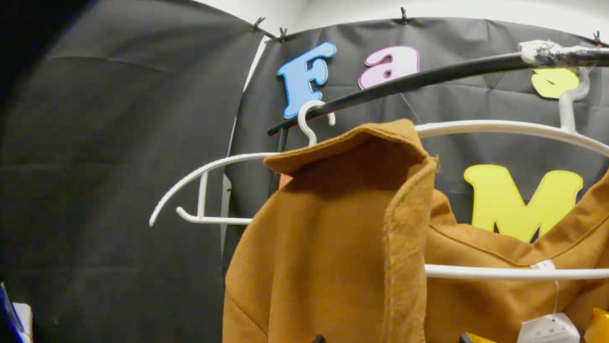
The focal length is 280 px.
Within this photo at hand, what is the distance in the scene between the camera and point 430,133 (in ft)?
0.414

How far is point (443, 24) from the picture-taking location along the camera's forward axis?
2.644 feet

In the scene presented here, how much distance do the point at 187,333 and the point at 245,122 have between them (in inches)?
36.39

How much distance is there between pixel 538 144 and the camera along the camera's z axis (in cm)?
50.0

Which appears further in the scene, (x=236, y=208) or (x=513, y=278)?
(x=236, y=208)

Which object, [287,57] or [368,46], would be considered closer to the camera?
[368,46]

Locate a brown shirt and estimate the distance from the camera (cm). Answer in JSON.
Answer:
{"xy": [329, 268], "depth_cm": 11.1}

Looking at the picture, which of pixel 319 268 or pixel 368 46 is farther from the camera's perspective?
pixel 368 46

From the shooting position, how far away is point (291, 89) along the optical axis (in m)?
1.068

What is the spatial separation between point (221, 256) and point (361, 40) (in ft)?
3.539

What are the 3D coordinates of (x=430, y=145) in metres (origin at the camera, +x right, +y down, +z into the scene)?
(0.342, -0.092, 0.692)

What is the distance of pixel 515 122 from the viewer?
0.113 metres

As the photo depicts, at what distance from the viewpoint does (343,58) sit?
38.97 inches

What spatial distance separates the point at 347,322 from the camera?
3.93 inches

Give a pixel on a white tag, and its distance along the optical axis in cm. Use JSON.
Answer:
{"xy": [549, 340], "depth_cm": 7.8}

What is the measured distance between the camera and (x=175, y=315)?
2.449 feet

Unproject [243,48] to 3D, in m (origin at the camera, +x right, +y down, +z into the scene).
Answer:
(-0.344, -0.675, 1.176)

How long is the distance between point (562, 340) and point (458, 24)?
110.4cm

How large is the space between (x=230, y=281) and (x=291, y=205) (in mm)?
62

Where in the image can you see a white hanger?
(532,272)
